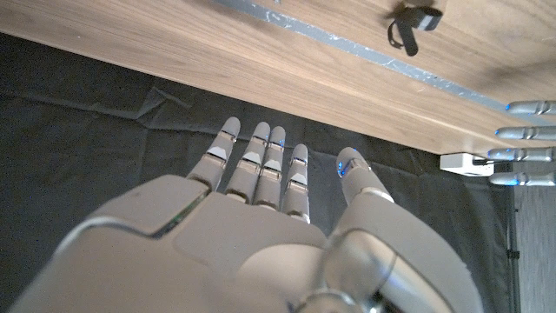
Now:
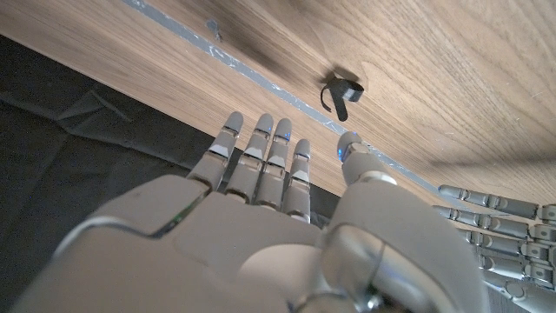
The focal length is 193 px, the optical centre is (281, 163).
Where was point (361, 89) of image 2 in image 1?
[439, 13]
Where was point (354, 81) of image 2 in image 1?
[429, 6]
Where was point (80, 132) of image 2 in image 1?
[156, 125]
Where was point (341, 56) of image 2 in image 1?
out of view
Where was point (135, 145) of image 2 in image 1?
[199, 127]
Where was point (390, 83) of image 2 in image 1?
out of view
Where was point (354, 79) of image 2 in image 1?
[428, 4]
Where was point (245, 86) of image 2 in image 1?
[299, 45]
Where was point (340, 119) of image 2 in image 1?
[409, 54]
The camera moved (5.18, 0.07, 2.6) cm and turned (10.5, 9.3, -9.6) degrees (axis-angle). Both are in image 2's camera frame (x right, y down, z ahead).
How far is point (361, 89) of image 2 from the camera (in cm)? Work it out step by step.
In image 1: (439, 13)
Lens distortion: small, but non-square pixels can throw off triangulation
Estimated depth ≈ 20.1 cm
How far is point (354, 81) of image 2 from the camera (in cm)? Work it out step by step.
In image 1: (429, 6)
Lens distortion: small, but non-square pixels can throw off triangulation
Estimated depth ≈ 21.2 cm
